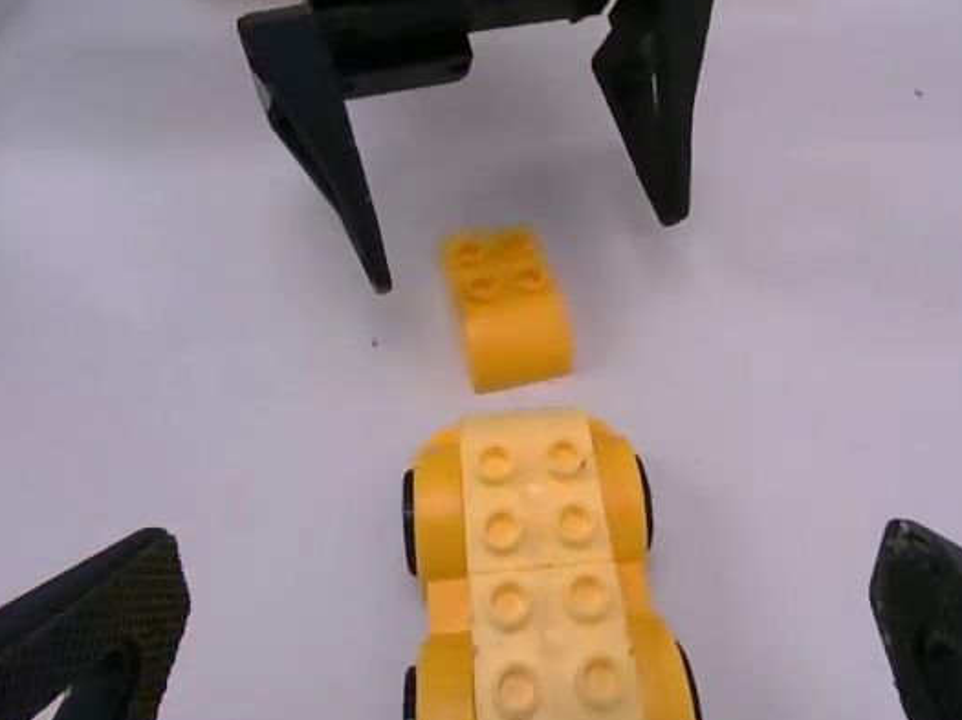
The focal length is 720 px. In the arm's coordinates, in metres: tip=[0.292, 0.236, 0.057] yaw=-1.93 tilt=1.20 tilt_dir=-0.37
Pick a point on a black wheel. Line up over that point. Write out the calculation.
Black wheel: pixel (405, 493)
Where the gripper would land: (514, 681)
Gap right in the image ~ -0.027 m
Gap up in the image ~ 0.046 m
Image right, in the arm's axes = (cos(yaw), sin(yaw)) = (cos(-1.93), sin(-1.93)) = (-0.352, -0.936)
Image up, in the arm's axes = (-sin(yaw), cos(yaw)) = (0.936, -0.352)
Move = gap right * image right + gap up * image up = -0.027 * (-0.352, -0.936) + 0.046 * (0.936, -0.352) = (0.053, 0.009) m
New position = tip + move = (0.292, 0.236) + (0.053, 0.009) = (0.345, 0.245) m
Distance to move = sqrt(0.053**2 + 0.009**2) = 0.054 m
Lined up before the move (within 0.02 m)? 0.054 >= 0.02, so no
